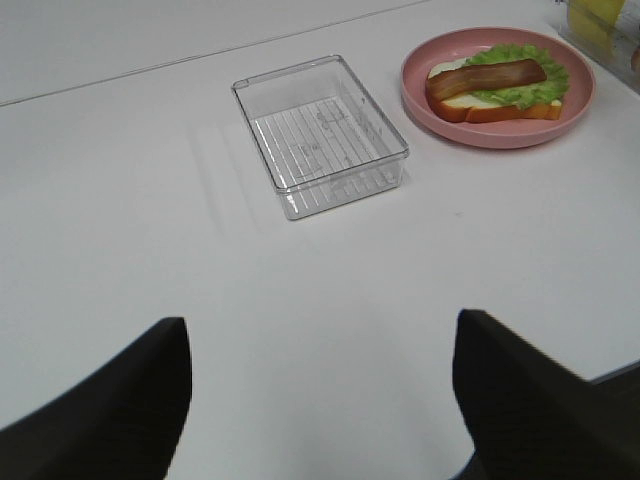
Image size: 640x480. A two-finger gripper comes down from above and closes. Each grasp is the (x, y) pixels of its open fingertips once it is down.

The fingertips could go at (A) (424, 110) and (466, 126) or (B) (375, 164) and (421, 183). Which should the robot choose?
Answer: B

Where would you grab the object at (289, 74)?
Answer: [[237, 166], [279, 149]]

